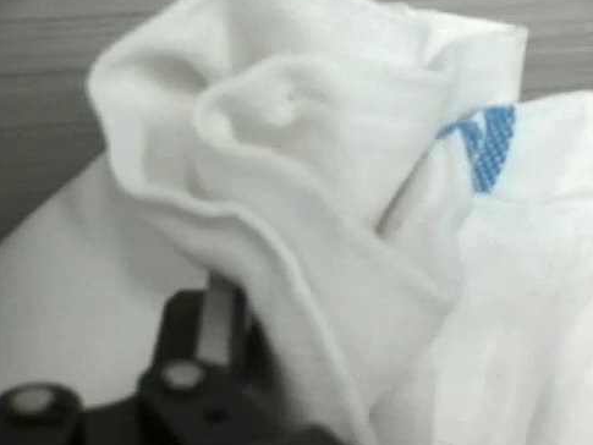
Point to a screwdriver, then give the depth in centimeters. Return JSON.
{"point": null, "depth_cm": null}
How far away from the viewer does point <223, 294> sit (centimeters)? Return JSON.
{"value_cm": 14.7}
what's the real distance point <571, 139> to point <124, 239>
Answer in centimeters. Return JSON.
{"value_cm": 10.1}
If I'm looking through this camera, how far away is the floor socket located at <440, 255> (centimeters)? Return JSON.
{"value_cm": null}
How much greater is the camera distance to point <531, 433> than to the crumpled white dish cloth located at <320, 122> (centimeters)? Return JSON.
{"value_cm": 6.0}
